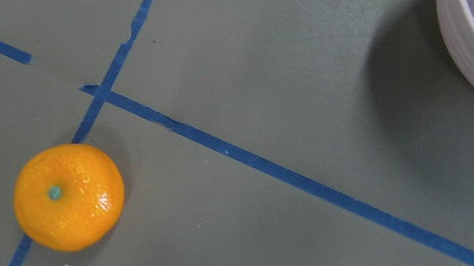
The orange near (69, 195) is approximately 76 mm in width.
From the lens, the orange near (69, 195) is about 281 mm away.
